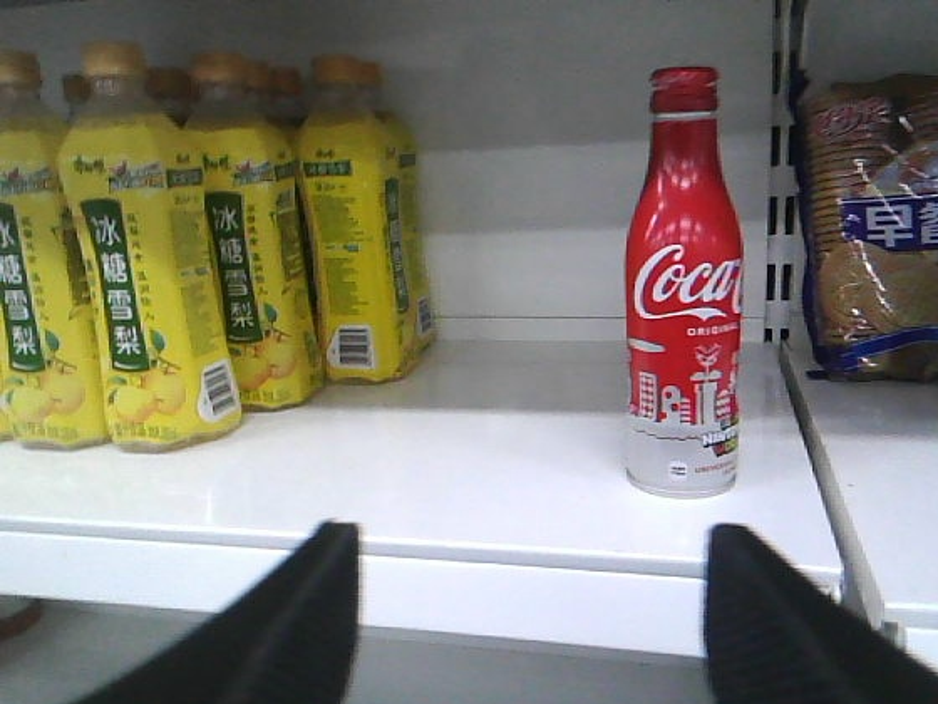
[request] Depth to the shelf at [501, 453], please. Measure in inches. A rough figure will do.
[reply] ~17 inches
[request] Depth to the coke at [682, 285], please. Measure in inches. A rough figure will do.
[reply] ~14 inches
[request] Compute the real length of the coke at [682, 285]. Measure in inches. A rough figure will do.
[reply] ~7 inches
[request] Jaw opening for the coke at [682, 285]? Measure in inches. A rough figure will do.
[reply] ~2 inches
